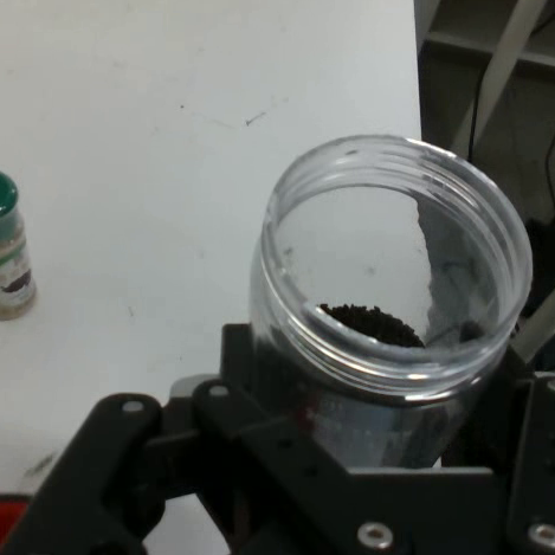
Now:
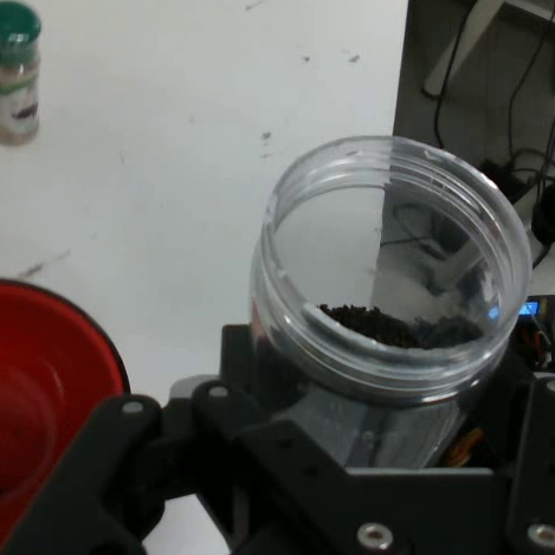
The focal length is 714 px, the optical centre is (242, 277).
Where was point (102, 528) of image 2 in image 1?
on the gripper
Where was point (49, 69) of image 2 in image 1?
[43, 227]
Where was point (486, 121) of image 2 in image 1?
[524, 181]
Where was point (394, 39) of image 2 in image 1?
[411, 128]
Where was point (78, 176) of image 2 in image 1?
[85, 341]
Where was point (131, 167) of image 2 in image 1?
[143, 320]
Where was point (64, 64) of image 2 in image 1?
[59, 219]
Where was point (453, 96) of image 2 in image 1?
[483, 161]
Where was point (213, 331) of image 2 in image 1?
hidden
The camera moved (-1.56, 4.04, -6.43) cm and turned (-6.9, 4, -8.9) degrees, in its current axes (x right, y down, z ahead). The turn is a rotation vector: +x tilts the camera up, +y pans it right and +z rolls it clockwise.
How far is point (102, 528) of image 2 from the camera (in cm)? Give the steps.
In image 1: it moves with the camera, so can't triangulate
Depth ≈ 10.3 cm
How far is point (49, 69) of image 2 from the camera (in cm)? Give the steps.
In image 1: (43, 227)
Lens distortion: small
With the camera's turn undone = (43, 227) rotated by (6.9, -4, 8.9) degrees = (1, 102)
Shift in x = 1 − 49 = -48 px
Pixels from centre = 1 − 242 = -241 px
Depth = (focal length × move right − pixels from centre × move ahead) / shift = (714 × (-1.56) − (-241) × (-6.43)) / (-48) = (-1113.84 − 1549.63) / (-48) = -2663.47 / (-48) = 55.5 cm
